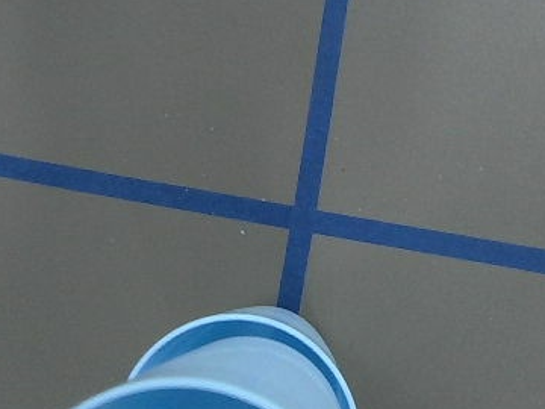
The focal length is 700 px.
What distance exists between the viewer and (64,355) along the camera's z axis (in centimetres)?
31.0

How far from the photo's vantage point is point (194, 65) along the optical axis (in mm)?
302

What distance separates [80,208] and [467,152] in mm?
168

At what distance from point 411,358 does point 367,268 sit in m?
0.041

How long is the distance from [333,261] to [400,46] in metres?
0.096

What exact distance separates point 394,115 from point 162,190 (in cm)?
10.5

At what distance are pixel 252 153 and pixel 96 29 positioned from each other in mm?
88

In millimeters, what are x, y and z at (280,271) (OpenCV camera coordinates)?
(4, 28, 300)

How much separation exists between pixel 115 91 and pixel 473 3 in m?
0.159

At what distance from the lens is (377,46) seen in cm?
29.4

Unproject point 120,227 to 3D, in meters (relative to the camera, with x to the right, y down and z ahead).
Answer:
(-0.066, 0.010, 0.306)

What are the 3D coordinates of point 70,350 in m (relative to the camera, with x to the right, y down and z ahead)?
(-0.087, 0.062, 0.309)

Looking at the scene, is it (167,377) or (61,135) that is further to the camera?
(61,135)

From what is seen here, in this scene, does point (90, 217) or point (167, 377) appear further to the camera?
point (90, 217)

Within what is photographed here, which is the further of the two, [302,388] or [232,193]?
[232,193]

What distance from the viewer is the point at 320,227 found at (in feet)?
0.978

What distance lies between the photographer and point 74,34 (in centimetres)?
30.6

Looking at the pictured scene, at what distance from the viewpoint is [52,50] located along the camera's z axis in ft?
1.008

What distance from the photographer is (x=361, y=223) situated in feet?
0.973

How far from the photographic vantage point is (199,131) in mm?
302

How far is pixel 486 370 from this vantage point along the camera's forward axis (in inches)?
11.53
